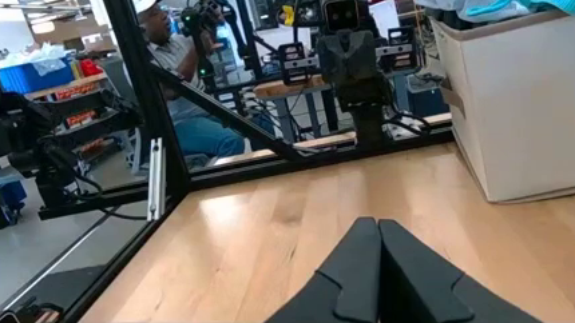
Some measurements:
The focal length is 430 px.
does the point at (337,227) exceed 1 m in distance from the camera No
does the point at (59,200) exceed 0.6 m in distance from the camera Yes
does the point at (260,158) exceed 0.4 m in distance from the camera Yes
does the point at (24,106) exceed 2 m in distance from the camera No
does the point at (499,234) exceed 0.6 m in distance from the camera No
